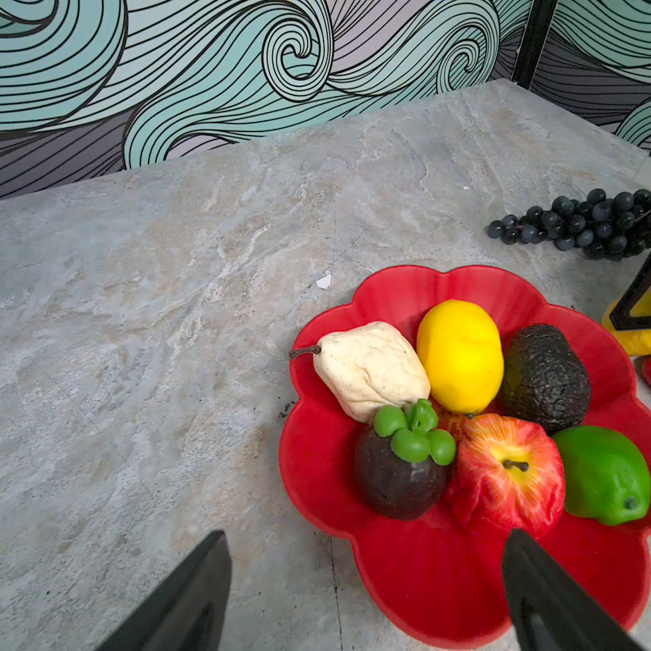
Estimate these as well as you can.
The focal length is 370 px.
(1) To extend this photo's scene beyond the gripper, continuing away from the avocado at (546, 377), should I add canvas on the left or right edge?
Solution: Left.
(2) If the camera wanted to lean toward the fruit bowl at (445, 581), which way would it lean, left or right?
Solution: Right.
